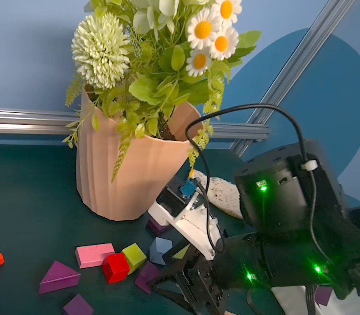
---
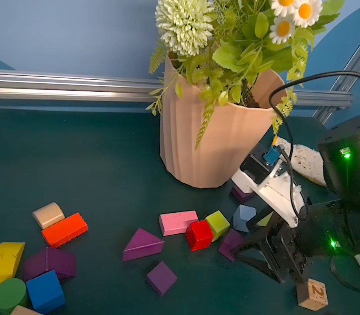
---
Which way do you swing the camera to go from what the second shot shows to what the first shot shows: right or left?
right

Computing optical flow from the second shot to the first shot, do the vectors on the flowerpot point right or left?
left

